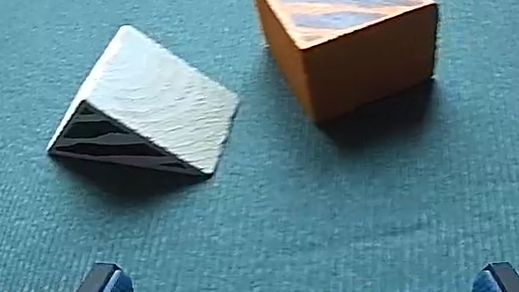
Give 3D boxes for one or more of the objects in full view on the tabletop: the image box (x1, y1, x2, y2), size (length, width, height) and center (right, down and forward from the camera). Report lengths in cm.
1. white triangular block: [49, 25, 238, 176]; [4.9, 3.0, 2.7]; [-3.5, -1.1, 16.1] cm

